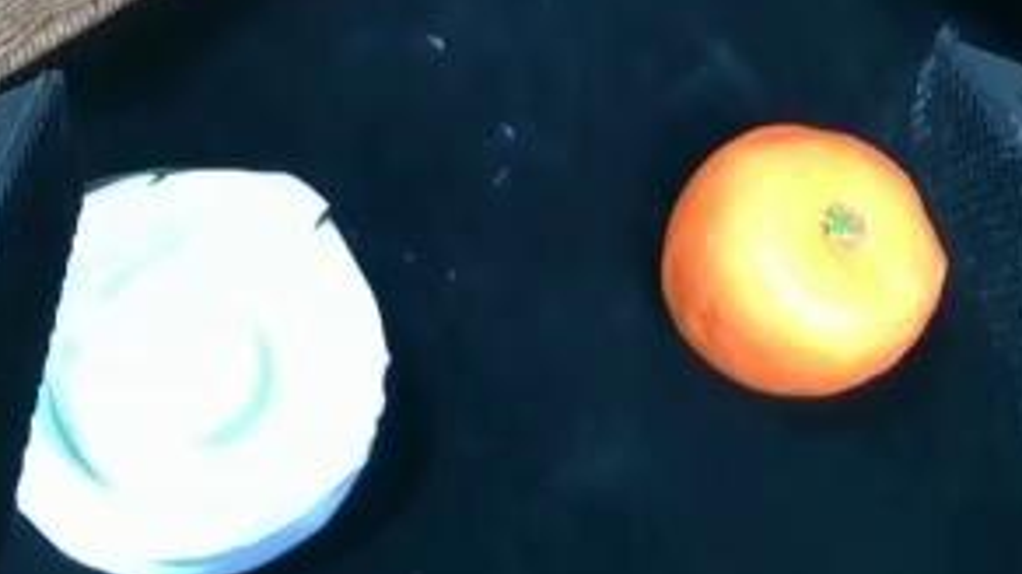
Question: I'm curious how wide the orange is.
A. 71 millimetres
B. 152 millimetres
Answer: A.

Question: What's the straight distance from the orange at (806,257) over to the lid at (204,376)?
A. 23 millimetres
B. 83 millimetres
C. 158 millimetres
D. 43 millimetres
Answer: C.

